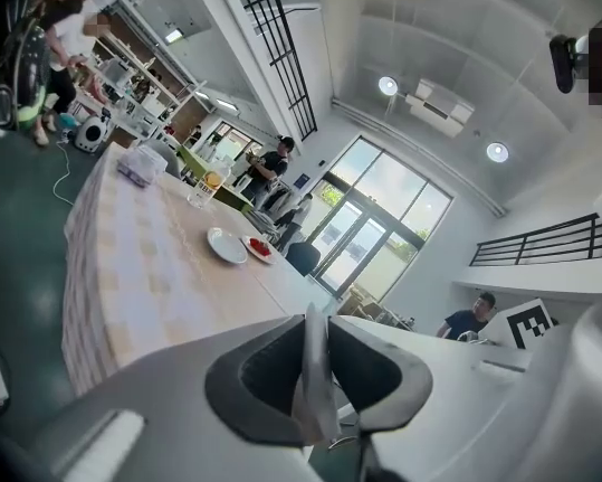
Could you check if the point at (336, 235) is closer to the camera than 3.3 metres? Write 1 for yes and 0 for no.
0
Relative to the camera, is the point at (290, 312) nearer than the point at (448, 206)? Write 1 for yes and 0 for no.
1
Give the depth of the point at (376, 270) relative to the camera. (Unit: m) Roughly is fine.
4.1 metres
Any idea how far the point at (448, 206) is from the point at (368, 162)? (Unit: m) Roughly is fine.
2.7 metres
